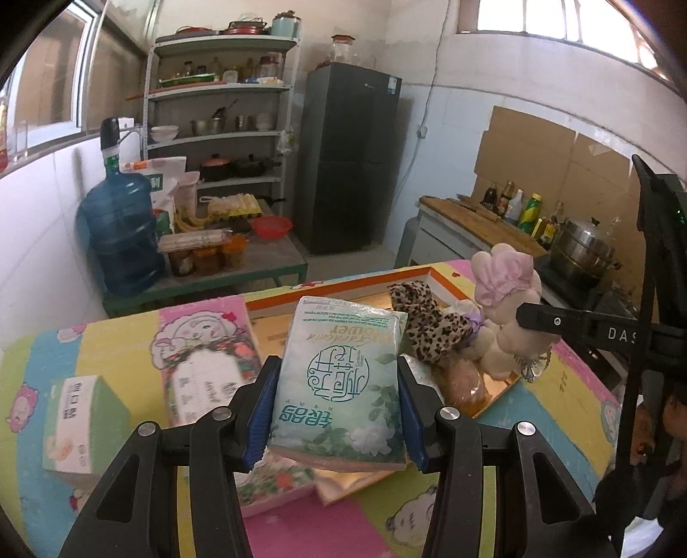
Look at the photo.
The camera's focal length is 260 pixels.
- what depth is the pale green tissue pack near x=338, y=378 at
- 100 mm
- the orange-rimmed tray near x=344, y=290 further than 800 mm from cam
True or false?
- false
- What's the depth of pixel x=213, y=344 in this frame?
- 209 mm
- i need the depth for the dark fridge near x=348, y=159
- 1721 mm
- At what distance from the camera does pixel x=491, y=292 appear?
- 197 mm
- the depth at the pink floral pack near x=201, y=369?
- 184 mm
- Which is nearer in depth, the leopard-print plush near x=425, y=322 or pixel x=242, y=230?
- the leopard-print plush near x=425, y=322
- checking depth order, pixel x=335, y=209 or pixel x=503, y=203 nearer the camera?
- pixel x=503, y=203
